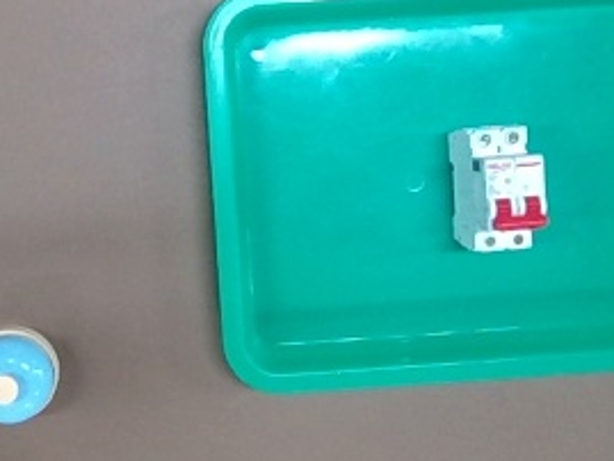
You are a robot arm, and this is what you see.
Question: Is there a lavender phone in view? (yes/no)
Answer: no

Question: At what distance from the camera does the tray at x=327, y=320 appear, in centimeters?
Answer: 62.0

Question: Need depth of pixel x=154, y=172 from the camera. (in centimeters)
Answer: 58.6

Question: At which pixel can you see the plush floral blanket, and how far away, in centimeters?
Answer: plush floral blanket not visible

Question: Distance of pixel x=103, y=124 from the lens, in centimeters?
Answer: 57.6

